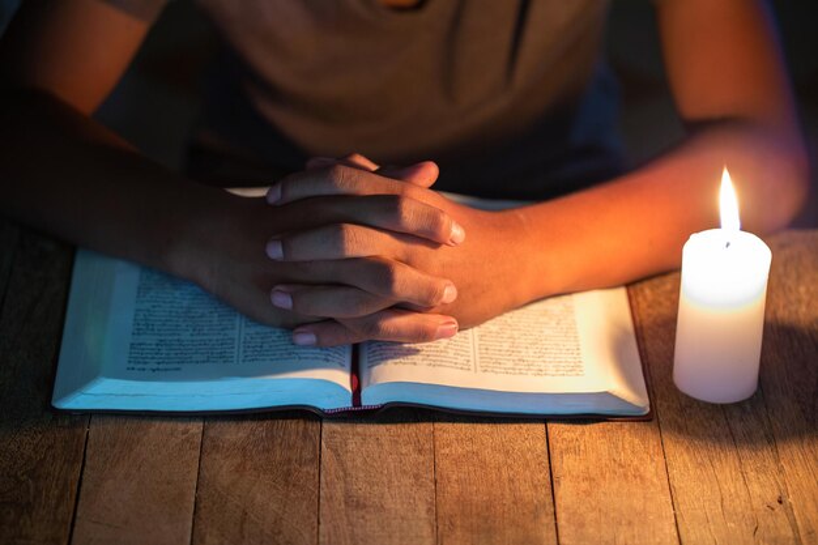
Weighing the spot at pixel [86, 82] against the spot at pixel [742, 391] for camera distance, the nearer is the spot at pixel [742, 391].
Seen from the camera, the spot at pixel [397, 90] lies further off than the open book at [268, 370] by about 18.5 cm.
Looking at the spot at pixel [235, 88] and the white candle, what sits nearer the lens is the white candle.
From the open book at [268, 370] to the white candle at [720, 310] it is 23.4 cm.
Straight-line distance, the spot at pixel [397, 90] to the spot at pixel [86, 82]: 19.1 cm.
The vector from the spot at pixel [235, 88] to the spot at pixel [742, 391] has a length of 40.9 cm.
